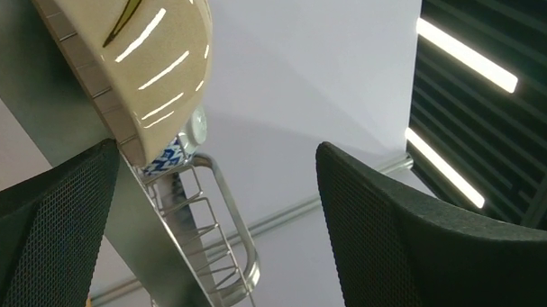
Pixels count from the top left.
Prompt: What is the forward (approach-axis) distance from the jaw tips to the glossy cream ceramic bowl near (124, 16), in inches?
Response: 0.9 in.

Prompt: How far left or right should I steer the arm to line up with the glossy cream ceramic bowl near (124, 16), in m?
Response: 0.030 m left.

